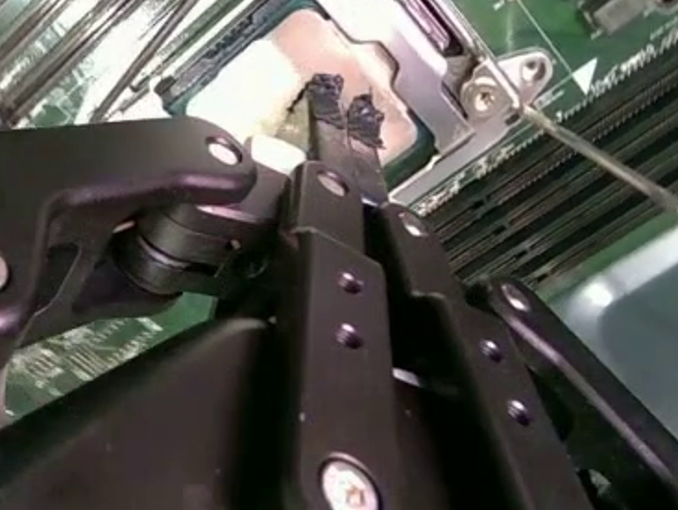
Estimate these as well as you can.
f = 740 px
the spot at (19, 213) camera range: 8cm.
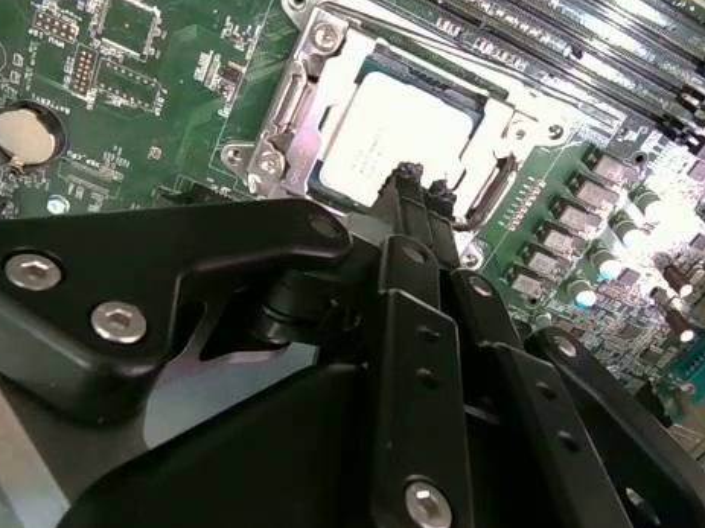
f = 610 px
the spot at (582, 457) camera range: 8cm.
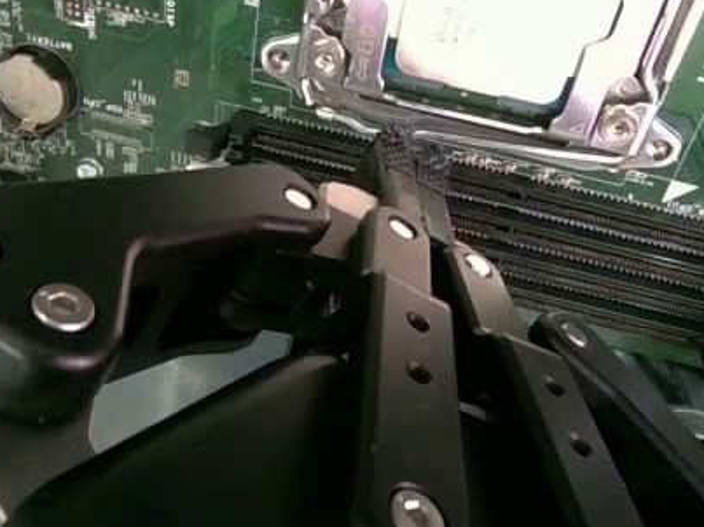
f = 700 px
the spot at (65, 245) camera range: 8cm.
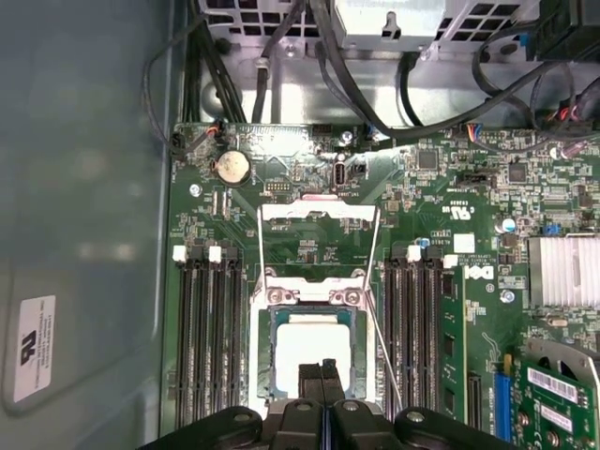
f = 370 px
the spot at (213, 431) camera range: 9cm.
